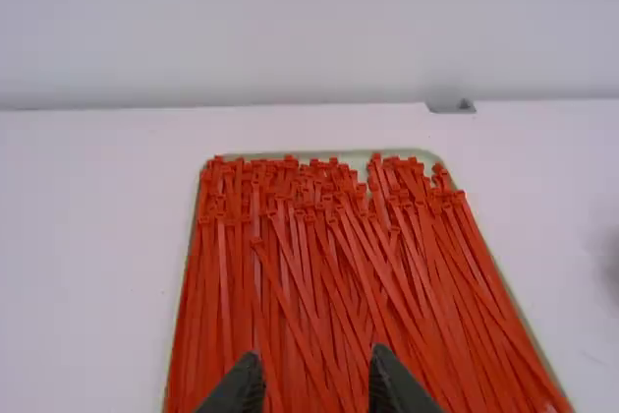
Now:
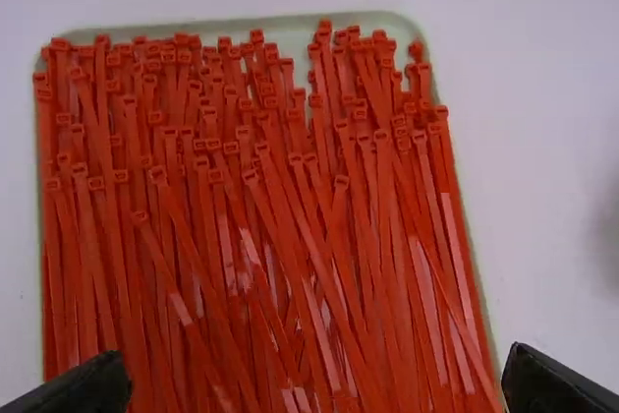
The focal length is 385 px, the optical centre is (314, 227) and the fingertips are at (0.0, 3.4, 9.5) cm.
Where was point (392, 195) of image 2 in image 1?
[432, 237]
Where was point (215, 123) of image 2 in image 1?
[308, 195]
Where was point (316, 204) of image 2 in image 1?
[378, 240]
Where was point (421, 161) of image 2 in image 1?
[450, 220]
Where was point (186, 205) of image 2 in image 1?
[287, 235]
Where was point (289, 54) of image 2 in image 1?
[354, 168]
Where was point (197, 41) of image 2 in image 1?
[297, 162]
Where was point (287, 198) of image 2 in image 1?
[357, 236]
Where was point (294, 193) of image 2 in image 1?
[362, 233]
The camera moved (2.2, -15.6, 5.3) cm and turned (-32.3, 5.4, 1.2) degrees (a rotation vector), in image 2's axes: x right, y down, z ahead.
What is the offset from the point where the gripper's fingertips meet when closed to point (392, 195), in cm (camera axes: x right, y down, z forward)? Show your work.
In image 1: (432, 237)
Lens distortion: small
With the camera's turn undone = (432, 237) rotated by (32.3, -5.4, -1.2) degrees = (406, -2)
Parallax in y = -2 - 195 = -197 px
Pixels from centre = -2 - 227 = -229 px
Depth = (focal length * move down - pixels from centre * move ahead) / parallax = (385 * (-15.6) - (-229) * 5.3) / (-197) = (-6006 - (-1213.7)) / (-197) = -4792.3 / (-197) = 24.3 cm
Right of the camera = (x - centre x) * depth / focal length = (392 - 314) * 24.3 / 385 = 4.9 cm
Down from the camera = (y - centre y) * depth / focal length = (195 - 227) * 24.3 / 385 = -2.0 cm
From the fingertips = (right, down, depth) - fingertips = (4.9, -2.0, 24.3) - (0.0, 3.4, 9.5) = (4.9, -5.4, 14.8) cm
Would the fingertips close on that exact spot? no
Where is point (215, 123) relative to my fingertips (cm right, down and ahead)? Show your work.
In image 1: (308, 195)
Lens distortion: small
With the camera's turn undone = (308, 195) rotated by (32.3, -5.4, -1.2) degrees = (261, -64)
Parallax in y = -64 - 123 = -187 px
Pixels from centre = -64 - 227 = -291 px
Depth = (focal length * move down - pixels from centre * move ahead) / parallax = (385 * (-15.6) - (-291) * 5.3) / (-187) = (-6006 - (-1542.3)) / (-187) = -4463.7 / (-187) = 23.9 cm
Right of the camera = (x - centre x) * depth / focal length = (215 - 314) * 23.9 / 385 = -6.1 cm
Down from the camera = (y - centre y) * depth / focal length = (123 - 227) * 23.9 / 385 = -6.5 cm
From the fingertips = (right, down, depth) - fingertips = (-6.1, -6.5, 23.9) - (0.0, 3.4, 9.5) = (-6.1, -9.9, 14.4) cm
Would the fingertips close on that exact spot? no
